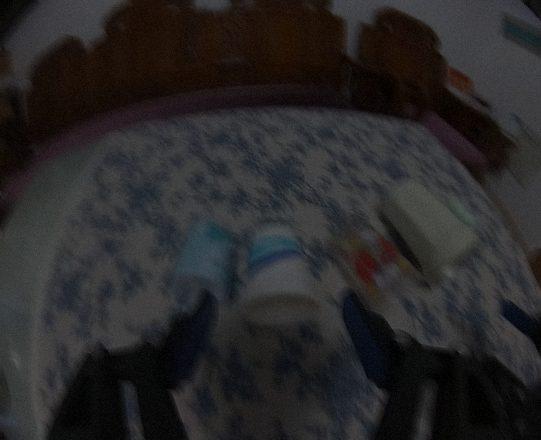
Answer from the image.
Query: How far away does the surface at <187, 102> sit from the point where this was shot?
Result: around 35.5 inches
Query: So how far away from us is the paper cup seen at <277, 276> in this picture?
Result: around 7.2 inches
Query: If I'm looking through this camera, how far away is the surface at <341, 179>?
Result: around 14.4 inches
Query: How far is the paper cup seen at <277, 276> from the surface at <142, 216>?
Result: around 9.4 inches
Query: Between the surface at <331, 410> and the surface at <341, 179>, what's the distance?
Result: around 13.2 inches
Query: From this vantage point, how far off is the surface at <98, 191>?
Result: around 13.3 inches
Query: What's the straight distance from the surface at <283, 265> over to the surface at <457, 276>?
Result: around 11.0 inches
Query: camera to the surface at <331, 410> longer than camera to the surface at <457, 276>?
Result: no
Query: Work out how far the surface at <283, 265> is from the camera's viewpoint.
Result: around 7.5 inches
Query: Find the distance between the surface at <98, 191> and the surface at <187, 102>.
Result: around 29.7 inches
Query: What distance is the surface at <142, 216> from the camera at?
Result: around 11.8 inches
